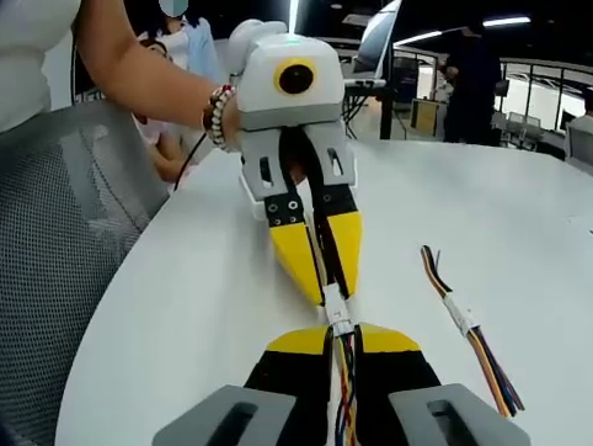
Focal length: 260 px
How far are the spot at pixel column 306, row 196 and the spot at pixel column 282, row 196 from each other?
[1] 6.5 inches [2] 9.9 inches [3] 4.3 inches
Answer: 1
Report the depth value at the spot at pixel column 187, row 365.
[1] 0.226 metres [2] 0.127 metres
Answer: 2
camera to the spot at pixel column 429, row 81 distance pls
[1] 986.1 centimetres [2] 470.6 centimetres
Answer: 2
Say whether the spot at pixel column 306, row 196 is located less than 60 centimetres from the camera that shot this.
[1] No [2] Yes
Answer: 2
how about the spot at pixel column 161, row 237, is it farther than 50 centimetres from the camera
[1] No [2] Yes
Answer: 1
